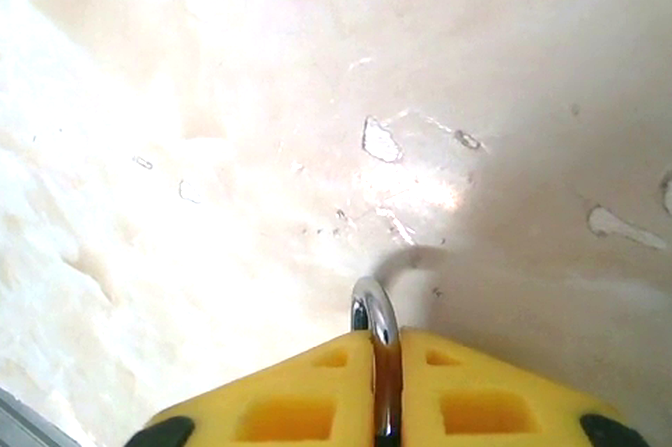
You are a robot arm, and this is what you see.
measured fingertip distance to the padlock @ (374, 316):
0.8 centimeters.
